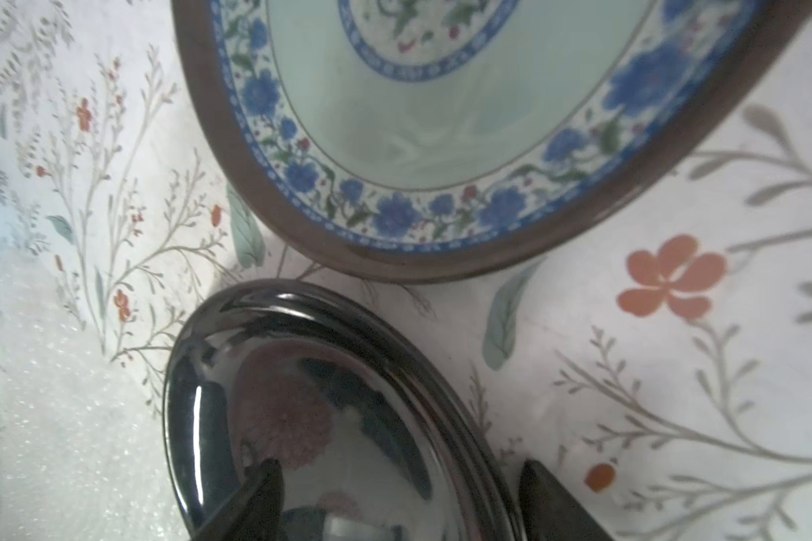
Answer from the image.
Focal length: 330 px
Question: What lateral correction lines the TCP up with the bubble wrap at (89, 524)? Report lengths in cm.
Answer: 24.6 to the left

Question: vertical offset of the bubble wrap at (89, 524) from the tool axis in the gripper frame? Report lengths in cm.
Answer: 18.0 down

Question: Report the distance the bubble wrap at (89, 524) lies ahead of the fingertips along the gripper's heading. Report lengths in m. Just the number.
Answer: 0.093

